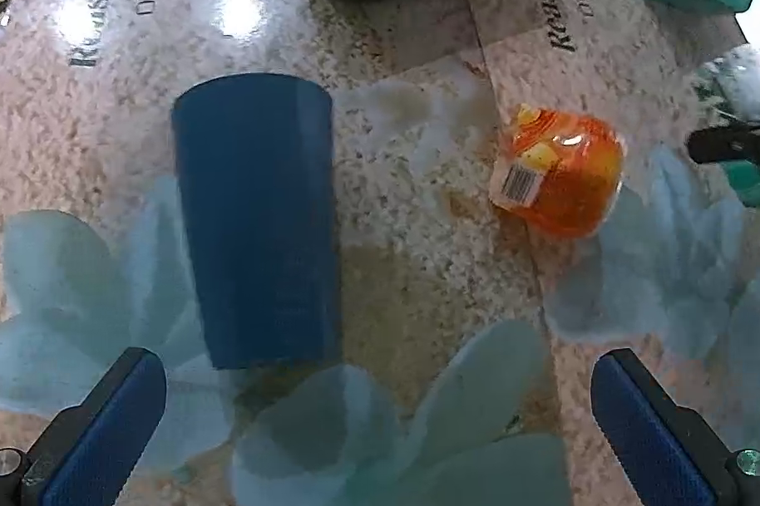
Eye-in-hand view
Q1. If you measured the blue tumbler with a tape, what would you get along its longest side?
A1. ~11.4 cm

Q2. Measure the width of the blue tumbler from the image.
A2. ~6.2 cm

Q3. Tell me the distance from the viewpoint to the blue tumbler.
A3. ~19.4 cm

